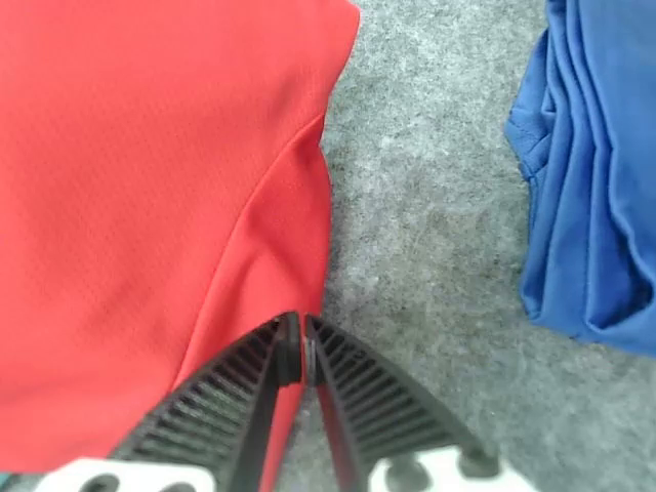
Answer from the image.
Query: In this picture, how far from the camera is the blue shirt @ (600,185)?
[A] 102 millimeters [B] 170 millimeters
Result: [B] 170 millimeters
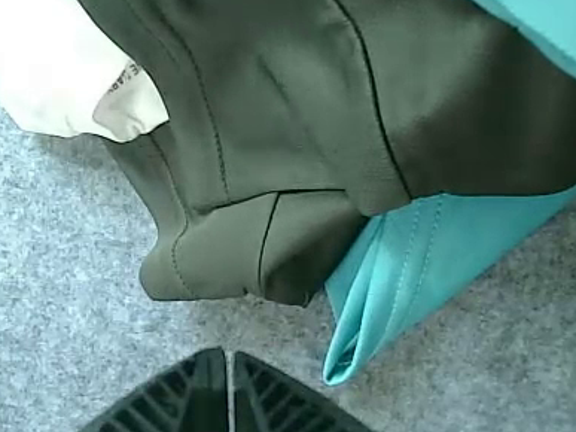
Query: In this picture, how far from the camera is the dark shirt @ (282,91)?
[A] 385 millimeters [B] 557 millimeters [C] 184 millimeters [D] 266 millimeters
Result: [C] 184 millimeters
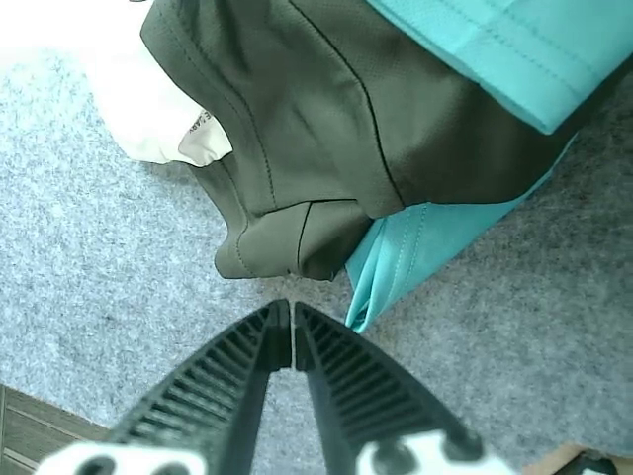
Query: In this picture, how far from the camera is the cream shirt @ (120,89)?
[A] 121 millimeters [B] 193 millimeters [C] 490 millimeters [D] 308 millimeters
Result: [B] 193 millimeters
